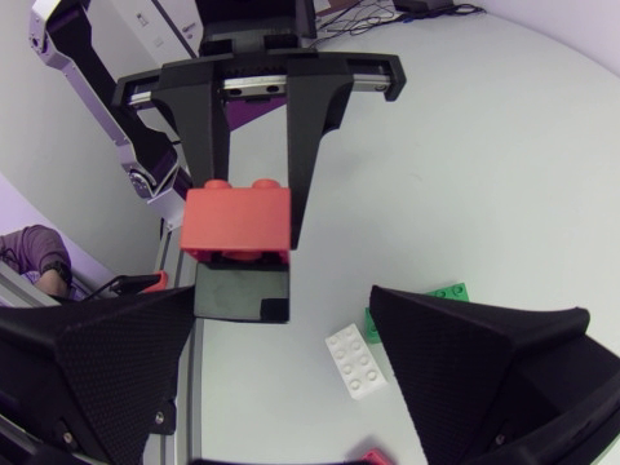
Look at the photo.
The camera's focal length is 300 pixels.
Operator: i need the depth for the surface at (x=70, y=94)
Round it. Reply in plain English.
Robot: Seen from the camera, the surface at (x=70, y=94) lies at a depth of 111cm.
Operator: How far back from the lens is the surface at (x=363, y=408)? Round it. Reply in plain English.
Robot: The surface at (x=363, y=408) is at a depth of 22cm.
Operator: Can you tell how much farther the camera is from the surface at (x=454, y=147) than from the surface at (x=505, y=300)? Round it. Reply in plain English.
Robot: Measured from the camera, the surface at (x=454, y=147) sits behind the surface at (x=505, y=300) by 13cm.
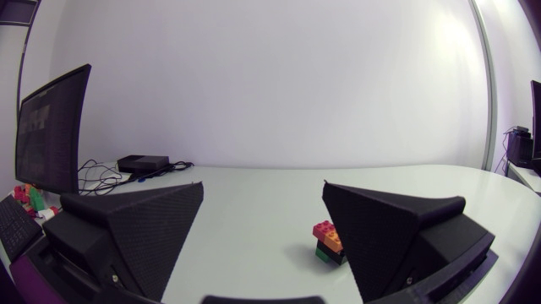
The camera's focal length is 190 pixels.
Operator: i need the depth for the surface at (x=218, y=18)
Round it. Reply in plain English.
Robot: Seen from the camera, the surface at (x=218, y=18) lies at a depth of 71cm.
Operator: How far back from the lens is the surface at (x=128, y=23)? Round it. Reply in plain English.
Robot: The surface at (x=128, y=23) is at a depth of 76cm.
Operator: Can you tell how much farther the camera is from the surface at (x=131, y=62) than from the surface at (x=281, y=226)? Round it. Reply in plain English.
Robot: Measured from the camera, the surface at (x=131, y=62) sits behind the surface at (x=281, y=226) by 40cm.
